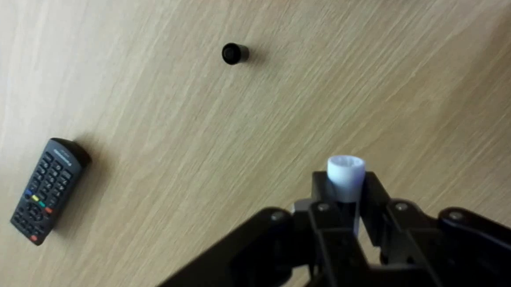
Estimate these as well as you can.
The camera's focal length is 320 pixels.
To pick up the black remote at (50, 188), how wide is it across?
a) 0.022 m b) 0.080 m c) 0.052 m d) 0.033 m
c) 0.052 m

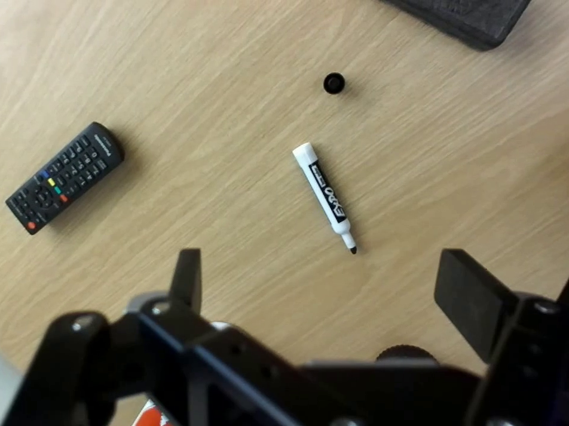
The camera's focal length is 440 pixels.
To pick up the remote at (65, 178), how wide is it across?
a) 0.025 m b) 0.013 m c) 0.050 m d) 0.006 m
c) 0.050 m

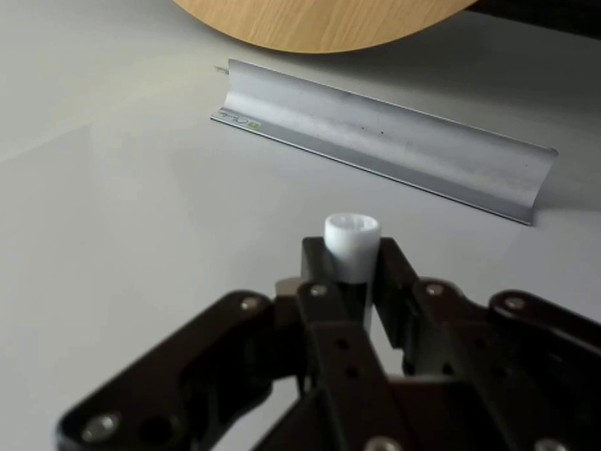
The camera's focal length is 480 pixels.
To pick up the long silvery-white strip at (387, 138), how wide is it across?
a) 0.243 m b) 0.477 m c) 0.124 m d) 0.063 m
d) 0.063 m

